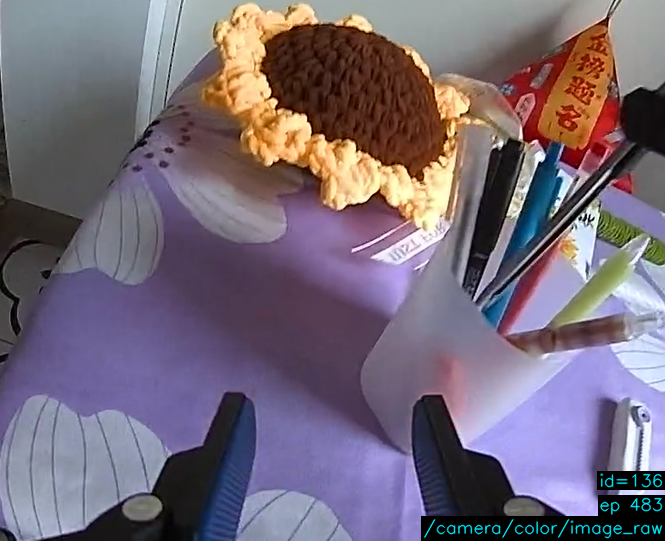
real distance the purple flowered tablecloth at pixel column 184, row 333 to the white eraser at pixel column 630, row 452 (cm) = 25.4
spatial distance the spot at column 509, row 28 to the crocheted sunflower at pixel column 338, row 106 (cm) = 41.5
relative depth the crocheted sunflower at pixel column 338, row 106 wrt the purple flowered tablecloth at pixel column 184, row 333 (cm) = 5.9
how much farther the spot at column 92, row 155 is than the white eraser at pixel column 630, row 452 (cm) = 46.1
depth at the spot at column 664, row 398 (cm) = 31.8
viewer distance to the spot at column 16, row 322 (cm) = 73.4
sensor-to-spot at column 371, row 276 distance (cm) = 30.3
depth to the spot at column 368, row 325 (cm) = 27.9
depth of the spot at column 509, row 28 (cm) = 58.5
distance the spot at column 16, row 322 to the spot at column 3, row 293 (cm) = 6.6
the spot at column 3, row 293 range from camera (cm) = 75.6
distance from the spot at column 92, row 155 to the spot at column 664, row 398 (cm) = 76.7
